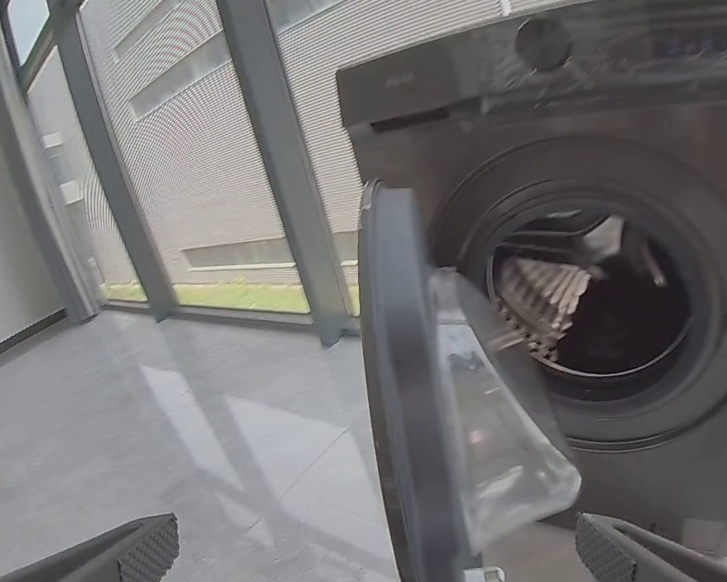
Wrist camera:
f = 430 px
the spot at (58,369) range from camera:
7.3ft
closest between the spot at (556,25) and the spot at (127,195):
The spot at (556,25)
the spot at (326,246) range from camera:
5.2ft
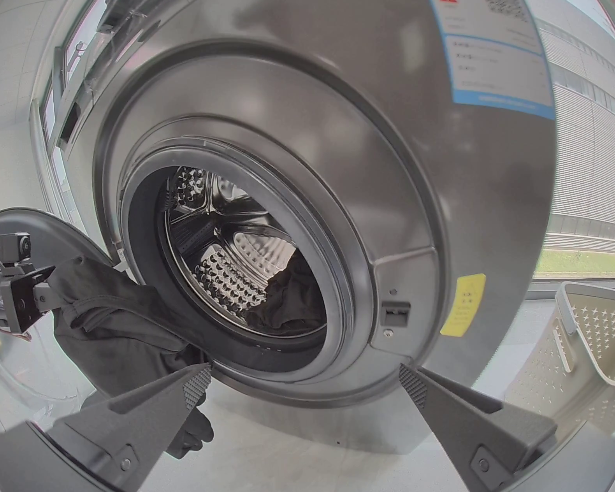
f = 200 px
the drum near (237,260) range from camera:
1.8ft
closest between the spot at (480,337) and the spot at (405,136):
The spot at (405,136)
the spot at (378,406) range from camera:
0.6ft
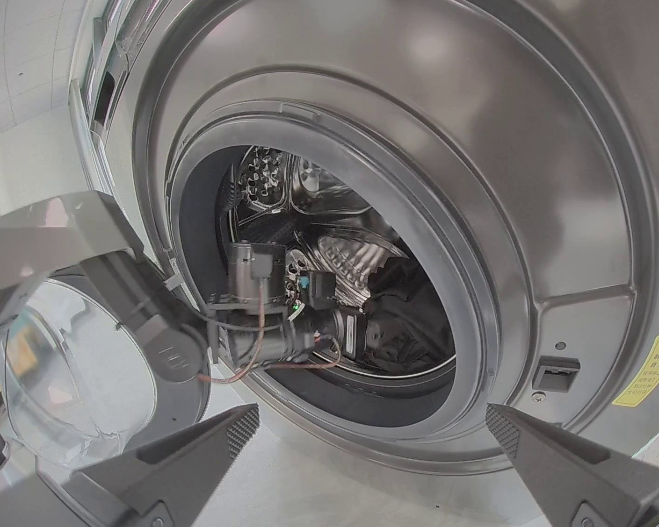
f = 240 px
the spot at (221,236) range from camera:
0.9ft
closest between the spot at (358,250) and the dark garment near (401,336):
The dark garment near (401,336)
the spot at (464,287) range from camera:
0.3ft
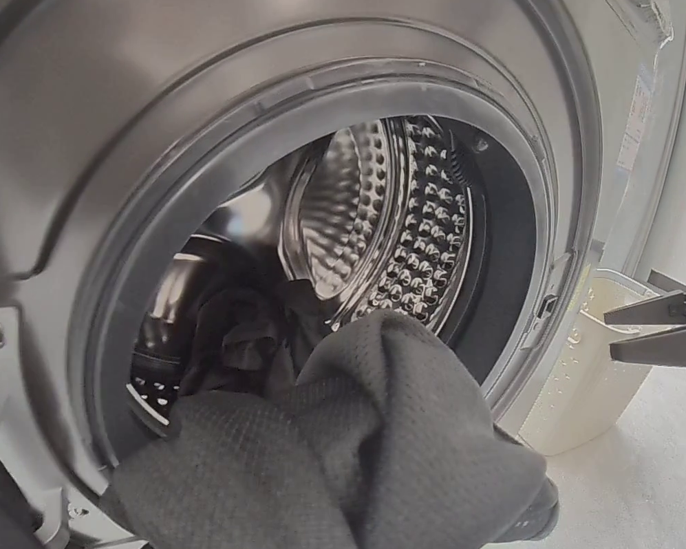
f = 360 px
the spot at (669,214) range from camera:
5.3ft
closest between the spot at (78,451) and the spot at (542,224):
The spot at (78,451)
the spot at (351,100) range from camera:
0.4ft
